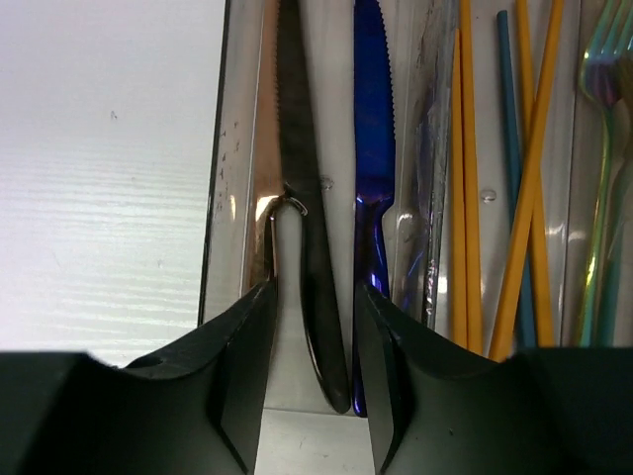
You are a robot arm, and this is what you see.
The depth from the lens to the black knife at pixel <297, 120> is 0.191 meters.
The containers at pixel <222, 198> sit 0.194 meters from the camera.
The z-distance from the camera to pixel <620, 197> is 0.185 meters.
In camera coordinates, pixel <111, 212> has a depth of 0.195 meters.
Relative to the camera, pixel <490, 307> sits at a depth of 0.187 meters.
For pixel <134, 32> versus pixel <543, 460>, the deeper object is pixel <134, 32>.
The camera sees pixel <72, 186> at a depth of 0.196 meters.
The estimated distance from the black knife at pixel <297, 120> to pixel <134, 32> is 0.097 meters.
